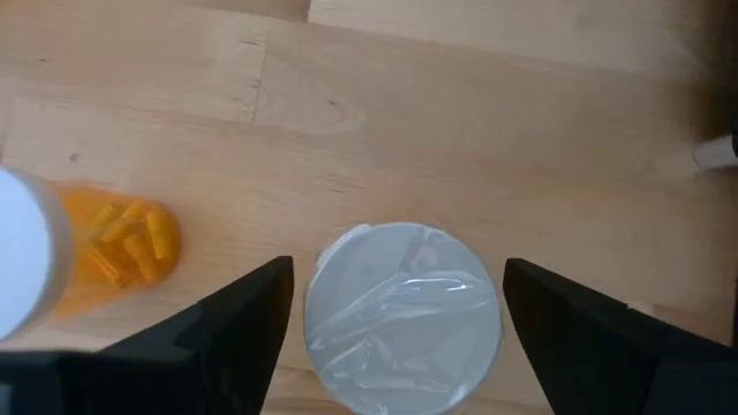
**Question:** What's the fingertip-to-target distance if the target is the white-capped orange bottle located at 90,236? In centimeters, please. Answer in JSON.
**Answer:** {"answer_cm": 8.9}

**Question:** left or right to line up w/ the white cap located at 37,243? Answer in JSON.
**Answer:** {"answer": "left"}

